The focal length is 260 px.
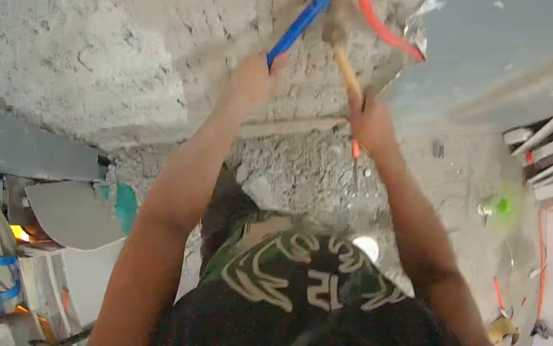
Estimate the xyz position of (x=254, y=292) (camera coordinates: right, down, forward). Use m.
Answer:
(-0.024, 0.118, 0.238)

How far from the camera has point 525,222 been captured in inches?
55.99

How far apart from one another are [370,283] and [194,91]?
2.588 feet

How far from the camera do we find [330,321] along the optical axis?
227mm

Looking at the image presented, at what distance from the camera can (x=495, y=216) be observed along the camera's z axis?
4.886ft

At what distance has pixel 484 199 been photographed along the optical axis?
4.992ft

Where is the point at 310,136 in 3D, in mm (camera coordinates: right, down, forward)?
(182, -192, 1371)

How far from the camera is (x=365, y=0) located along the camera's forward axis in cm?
34.5

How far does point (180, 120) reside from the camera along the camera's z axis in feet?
3.603

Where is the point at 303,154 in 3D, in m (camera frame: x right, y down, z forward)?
(0.142, -0.098, 1.376)

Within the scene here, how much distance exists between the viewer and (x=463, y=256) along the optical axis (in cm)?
150.7

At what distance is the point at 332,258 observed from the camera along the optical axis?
31.2 cm

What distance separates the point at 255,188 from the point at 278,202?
14.6 centimetres

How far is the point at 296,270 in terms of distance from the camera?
282 millimetres
